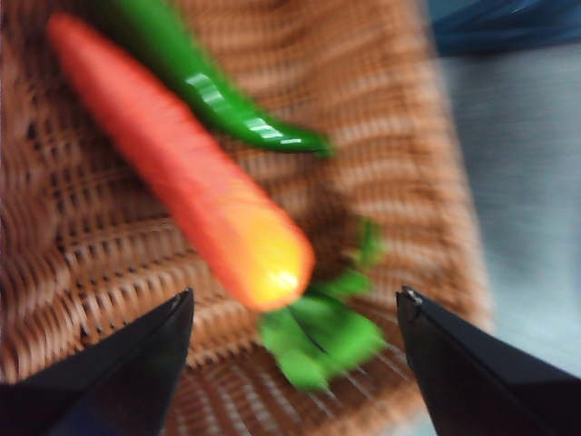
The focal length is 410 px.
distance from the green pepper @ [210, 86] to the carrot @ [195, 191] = 1.9 inches
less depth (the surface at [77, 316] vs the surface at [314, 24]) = the surface at [77, 316]
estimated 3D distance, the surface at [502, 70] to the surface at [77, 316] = 11.7 inches
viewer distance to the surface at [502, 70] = 11.3 inches
